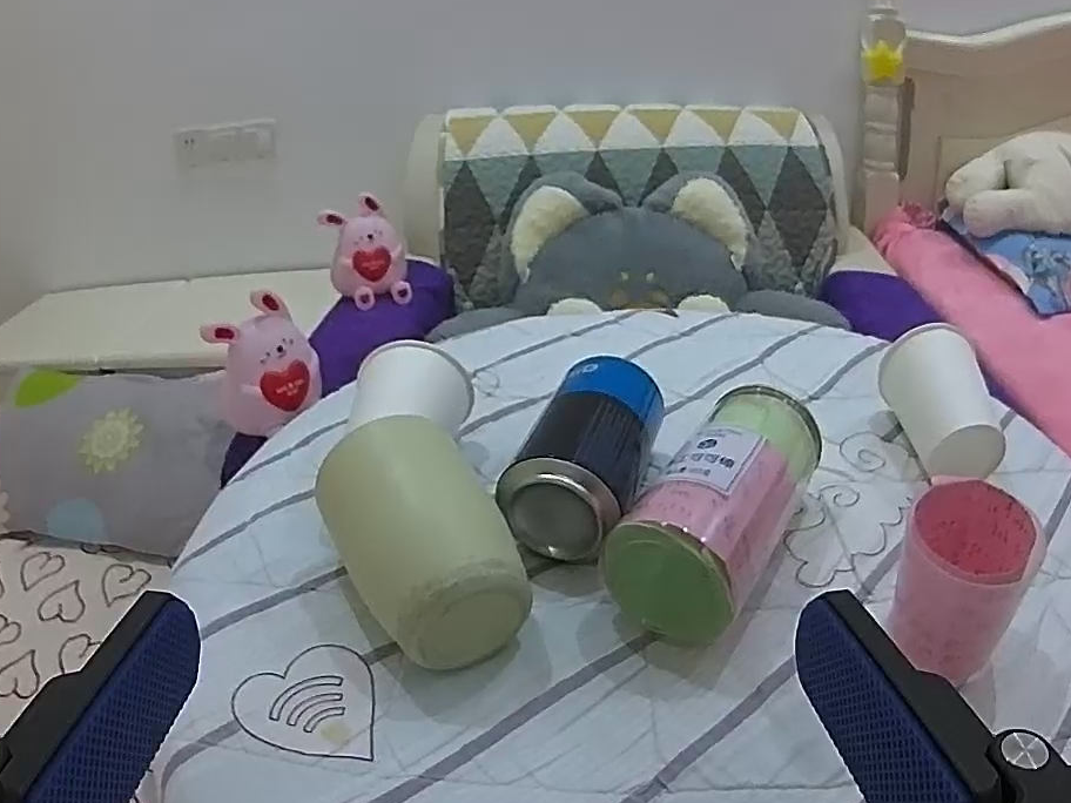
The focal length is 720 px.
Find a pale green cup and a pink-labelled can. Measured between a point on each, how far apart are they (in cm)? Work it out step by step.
Pale green cup: pixel (421, 535), depth ≈ 28.8 cm
Pink-labelled can: pixel (681, 567), depth ≈ 27.5 cm
Offset across the image ≈ 10.5 cm
Depth offset = 28.8 − 27.5 = 1.3 cm
Total distance = √(offset across the image² + depth offset²) = √(10.5² + 1.3²) = 10.6 cm
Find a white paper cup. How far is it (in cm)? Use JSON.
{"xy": [929, 371], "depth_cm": 37.0}
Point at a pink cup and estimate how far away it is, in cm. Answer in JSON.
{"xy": [975, 540], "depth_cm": 26.8}
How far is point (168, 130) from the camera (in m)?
1.373
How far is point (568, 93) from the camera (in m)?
1.228
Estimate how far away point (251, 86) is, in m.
1.302
